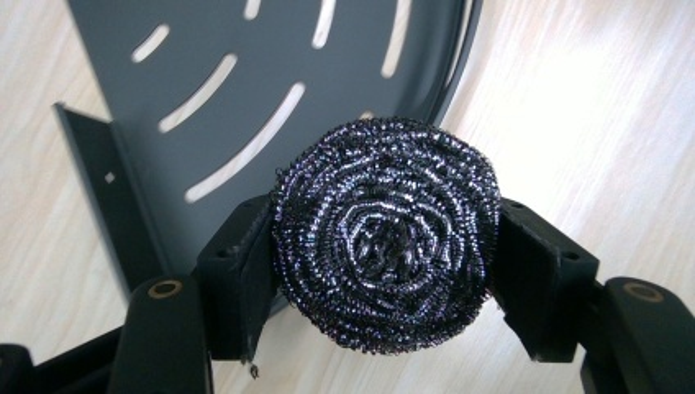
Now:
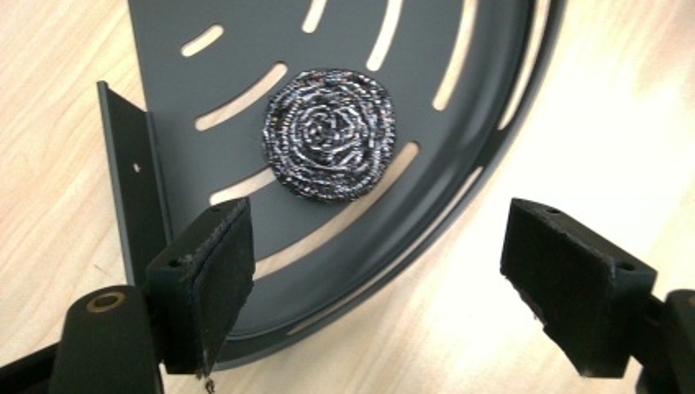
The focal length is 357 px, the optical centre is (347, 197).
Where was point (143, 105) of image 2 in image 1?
[107, 116]
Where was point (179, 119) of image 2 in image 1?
[143, 124]
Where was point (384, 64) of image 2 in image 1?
[329, 40]
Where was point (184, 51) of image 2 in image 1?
[135, 57]
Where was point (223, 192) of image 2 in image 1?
[196, 188]
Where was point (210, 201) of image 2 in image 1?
[186, 197]
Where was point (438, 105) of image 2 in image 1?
[388, 70]
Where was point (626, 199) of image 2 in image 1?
[581, 137]
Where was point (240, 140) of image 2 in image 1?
[203, 135]
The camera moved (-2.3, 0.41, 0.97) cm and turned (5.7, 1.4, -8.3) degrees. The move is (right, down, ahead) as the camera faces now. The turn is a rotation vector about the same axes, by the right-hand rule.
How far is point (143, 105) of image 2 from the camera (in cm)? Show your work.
In image 1: (107, 116)
Lens distortion: small
With the camera's turn undone = (107, 116) rotated by (-5.7, -1.4, 8.3) degrees = (111, 118)
Disparity in x = 111 - 143 = -32 px
Pixels from centre = 111 - 347 = -236 px
Depth = (focal length × move right - pixels from centre × move ahead) / disparity = (357 × (-2.3) - (-236) × 0.97) / (-32) = (-821.1 - (-228.92)) / (-32) = -592.18 / (-32) = 18.5 cm
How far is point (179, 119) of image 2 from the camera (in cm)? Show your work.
In image 1: (143, 124)
Lens distortion: small
With the camera's turn undone = (143, 124) rotated by (-5.7, -1.4, 8.3) degrees = (146, 131)
Disparity in x = 146 - 179 = -33 px
Pixels from centre = 146 - 347 = -201 px
Depth = (focal length × move right - pixels from centre × move ahead) / disparity = (357 × (-2.3) - (-201) × 0.97) / (-33) = (-821.1 - (-194.97)) / (-33) = -626.13 / (-33) = 19.0 cm
